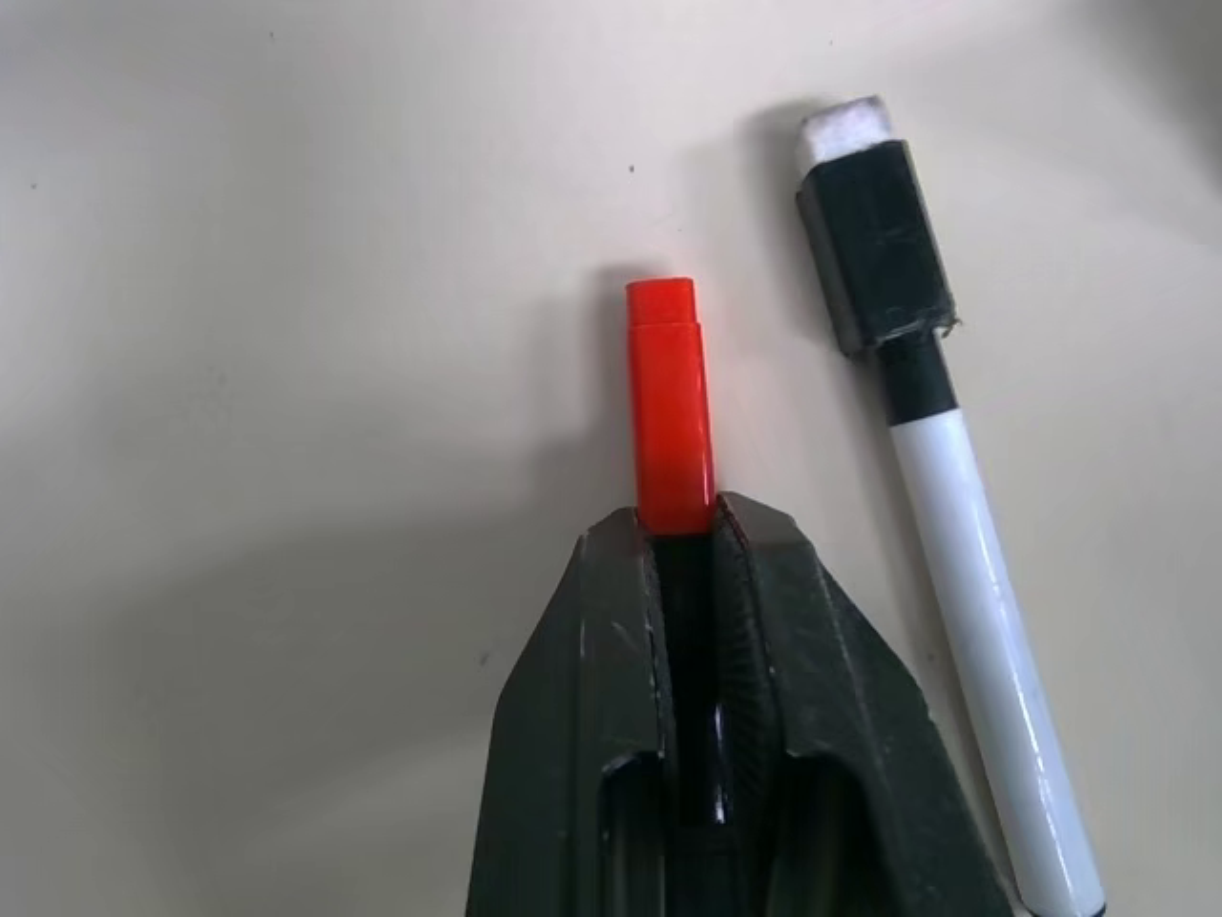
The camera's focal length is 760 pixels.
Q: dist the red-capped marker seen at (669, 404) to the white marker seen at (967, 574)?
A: 1.8 inches
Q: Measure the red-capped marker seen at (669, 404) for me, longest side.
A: 1.3 inches
